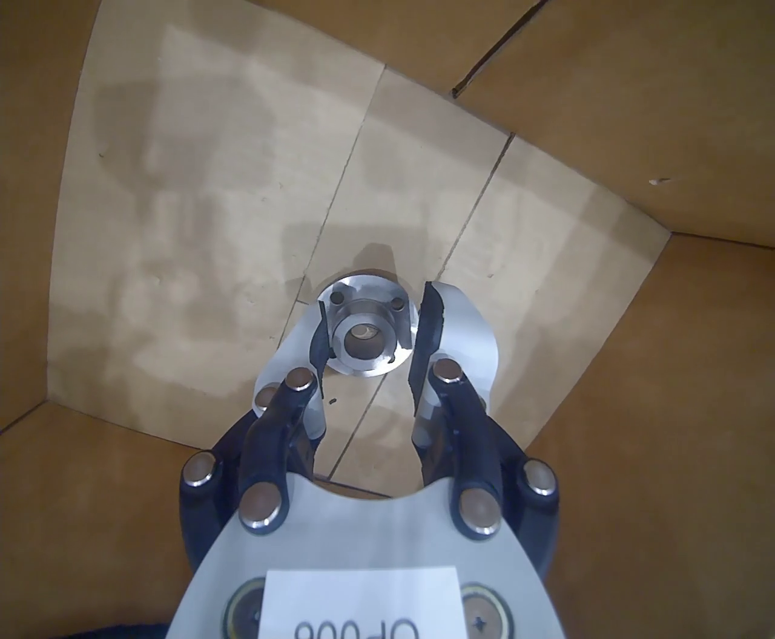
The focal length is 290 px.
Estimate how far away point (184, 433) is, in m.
0.164
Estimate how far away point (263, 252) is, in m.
0.134
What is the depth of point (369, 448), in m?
0.177
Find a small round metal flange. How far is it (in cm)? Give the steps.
Location: (389, 314)
Edge pixels: (361, 273), (377, 375)
Apparent size = √((377 - 361)² + (375 - 273)²) = 103 px
True size ≈ 4.8 cm
Distance from the camera = focal length · true size / apparent size = 290 · 4.8 / 103 = 13.5 cm
